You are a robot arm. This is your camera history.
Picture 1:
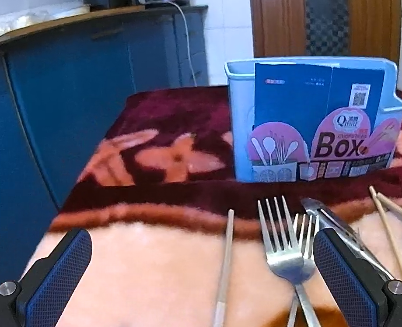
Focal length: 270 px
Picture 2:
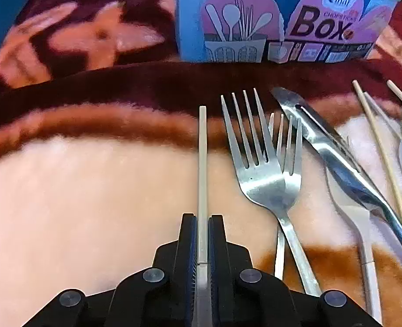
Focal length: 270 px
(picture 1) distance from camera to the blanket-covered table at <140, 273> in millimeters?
roughly 183 millimeters

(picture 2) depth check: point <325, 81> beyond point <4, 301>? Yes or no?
yes

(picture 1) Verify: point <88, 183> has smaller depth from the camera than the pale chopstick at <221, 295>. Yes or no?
no

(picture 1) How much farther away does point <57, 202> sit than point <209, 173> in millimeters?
roughly 358 millimeters

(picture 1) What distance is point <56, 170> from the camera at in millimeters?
roughly 645 millimeters

